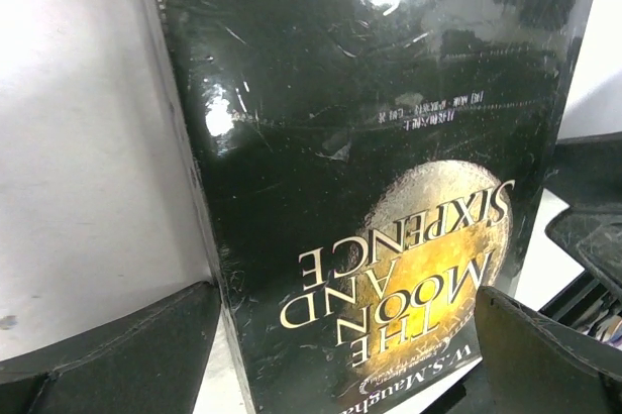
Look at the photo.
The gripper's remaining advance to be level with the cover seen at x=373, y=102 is 36mm.
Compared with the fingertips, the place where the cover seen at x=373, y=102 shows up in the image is higher.
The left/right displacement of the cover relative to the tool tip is 9mm to the right.
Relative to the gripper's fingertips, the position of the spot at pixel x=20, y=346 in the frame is lower.
